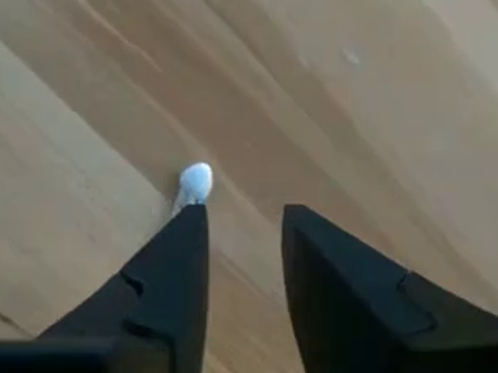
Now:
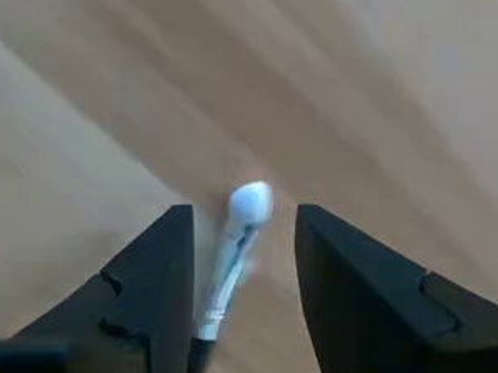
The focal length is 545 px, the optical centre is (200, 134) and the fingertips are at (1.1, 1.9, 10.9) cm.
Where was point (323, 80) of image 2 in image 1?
[258, 81]
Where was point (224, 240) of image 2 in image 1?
[175, 210]
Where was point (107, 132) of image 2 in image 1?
[83, 118]
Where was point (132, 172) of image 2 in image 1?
[102, 152]
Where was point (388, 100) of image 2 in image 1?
[312, 100]
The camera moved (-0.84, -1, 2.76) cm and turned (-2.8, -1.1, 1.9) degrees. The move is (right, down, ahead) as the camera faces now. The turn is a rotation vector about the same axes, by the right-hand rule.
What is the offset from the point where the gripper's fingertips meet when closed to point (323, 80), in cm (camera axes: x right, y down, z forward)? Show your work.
Same point in image 1: (258, 81)
Lens distortion: small
Corrected for the turn = (258, 81) rotated by (2.8, 1.1, -1.9) degrees = (267, 52)
Shift in x = 267 - 323 = -56 px
Pixels from centre = 267 - 200 = 67 px
Depth = (focal length * move right - pixels from centre * move ahead) / shift = (545 * (-0.84) - 67 * 2.76) / (-56) = (-457.8 - 184.92) / (-56) = -642.72 / (-56) = 11.5 cm
Right of the camera = (x - centre x) * depth / focal length = (323 - 200) * 11.5 / 545 = 2.6 cm
Down from the camera = (y - centre y) * depth / focal length = (80 - 134) * 11.5 / 545 = -1.1 cm
Offset = (right, down, depth) - fingertips = (2.6, -1.1, 11.5) - (1.1, 1.9, 10.9) = (1.5, -3.0, 0.6) cm
Between the fingers? no
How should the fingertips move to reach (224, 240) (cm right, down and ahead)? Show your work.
Same point in image 1: (175, 210)
Lens distortion: small
Corrected for the turn = (175, 210) rotated by (2.8, 1.1, -1.9) degrees = (188, 184)
Shift in y = 184 - 240 = -56 px
Pixels from centre = 184 - 134 = 50 px
Depth = (focal length * move down - pixels from centre * move ahead) / shift = (545 * (-1) - 50 * 2.76) / (-56) = (-545 - 138) / (-56) = -683 / (-56) = 12.2 cm
Right of the camera = (x - centre x) * depth / focal length = (224 - 200) * 12.2 / 545 = 0.5 cm
Down from the camera = (y - centre y) * depth / focal length = (240 - 134) * 12.2 / 545 = 2.4 cm
Offset = (right, down, depth) - fingertips = (0.5, 2.4, 12.2) - (1.1, 1.9, 10.9) = (-0.6, 0.5, 1.3) cm
Between the fingers? maybe
